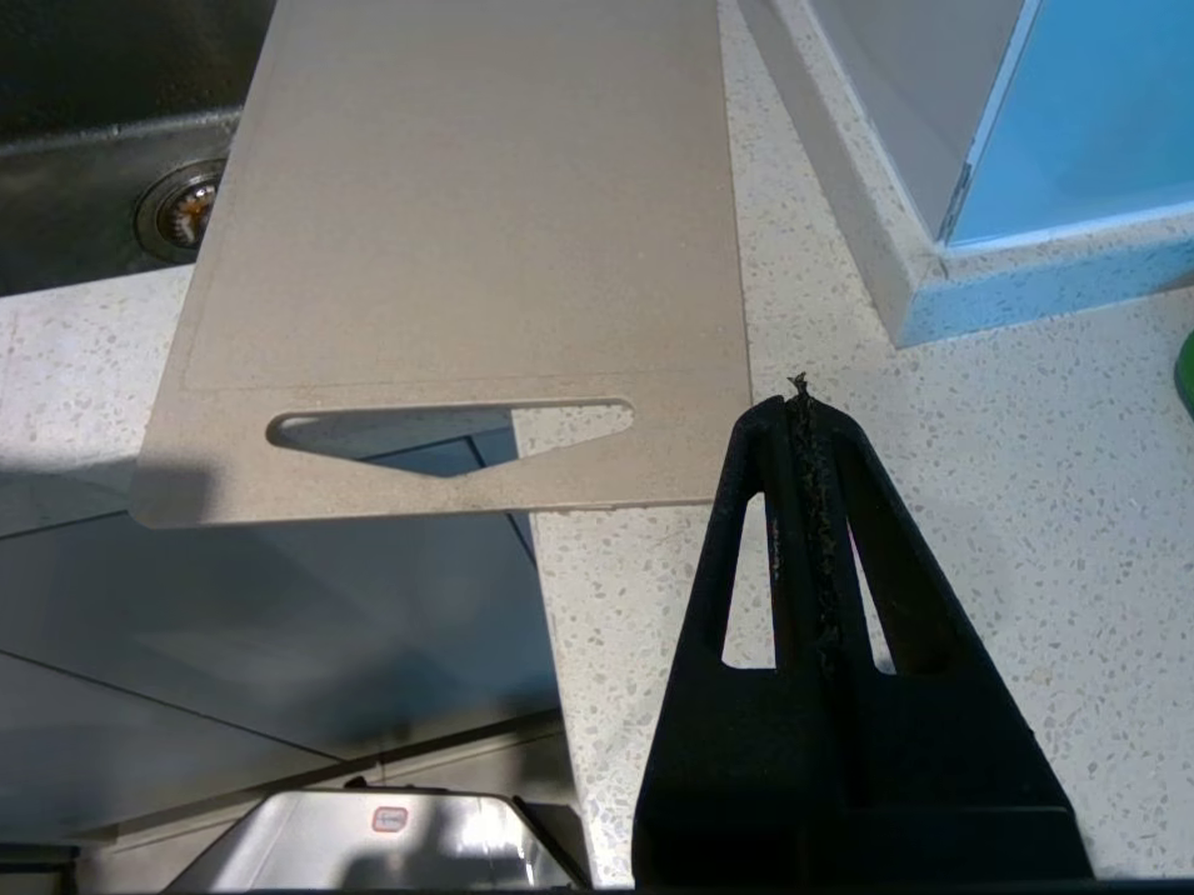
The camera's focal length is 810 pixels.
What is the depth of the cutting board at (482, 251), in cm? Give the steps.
True size ≈ 25.5 cm
Opposite edges: (197, 264), (736, 241)
Size in pixels = √((736 - 197)² + (264 - 241)²) = 539 px
Distance = focal length × true size / size in pixels = 810 × 25.5 / 539 = 38.3 cm
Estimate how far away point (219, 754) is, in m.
0.829
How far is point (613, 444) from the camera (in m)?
0.339
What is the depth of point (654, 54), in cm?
45.2
